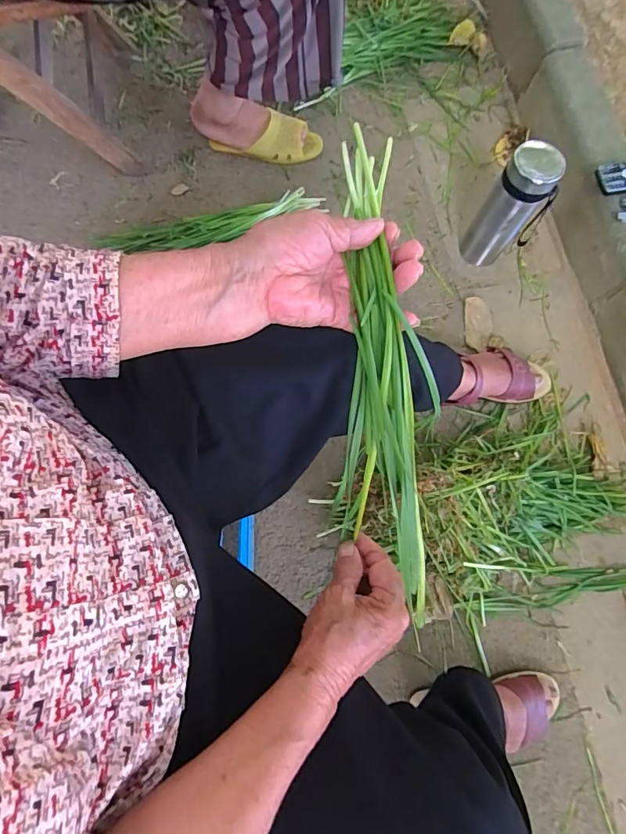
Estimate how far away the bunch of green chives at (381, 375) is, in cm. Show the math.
Edges: (353, 126), (418, 627)
Physical size ≈ 38.9 cm
Size in pixels = sqrt((418 - 353)^2 + (627 - 126)^2) = 505 px
Focal length ≈ 460 px
Depth = focal length * physical size / size in pixels = 460 * 38.9 / 505 = 35.4 cm
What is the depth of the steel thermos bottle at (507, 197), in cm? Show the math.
Edges: (551, 144), (477, 266)
Physical size ≈ 26.2 cm
Size in pixels = sqrt((551 - 477)^2 + (266 - 144)^2) = 143 px
Depth = focal length * physical size / size in pixels = 460 * 26.2 / 143 = 84.3 cm
